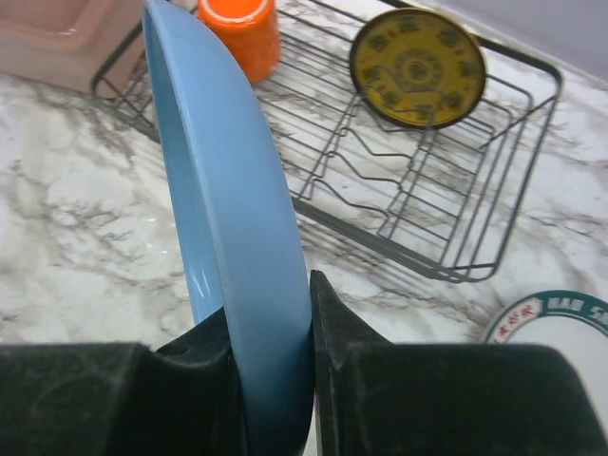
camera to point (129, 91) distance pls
about 47.0 cm

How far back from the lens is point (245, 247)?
about 7.8 cm

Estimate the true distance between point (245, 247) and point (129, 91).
about 48.0 cm

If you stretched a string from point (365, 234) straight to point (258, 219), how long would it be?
about 35.0 cm

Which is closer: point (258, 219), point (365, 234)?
point (258, 219)

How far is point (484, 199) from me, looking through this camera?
about 44.9 cm

